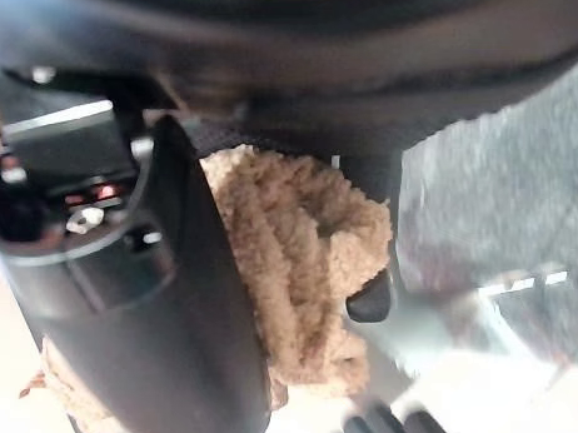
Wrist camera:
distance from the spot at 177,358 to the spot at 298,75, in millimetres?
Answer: Looks like 53 mm.
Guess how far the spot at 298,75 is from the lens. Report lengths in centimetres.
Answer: Approximately 5.4 cm.
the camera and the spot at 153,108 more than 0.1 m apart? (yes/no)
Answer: No
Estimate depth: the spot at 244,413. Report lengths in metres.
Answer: Estimated at 0.088 m.
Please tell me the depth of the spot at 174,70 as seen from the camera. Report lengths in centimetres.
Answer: I'd estimate 5.4 cm.
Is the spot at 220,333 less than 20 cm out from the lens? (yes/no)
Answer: Yes
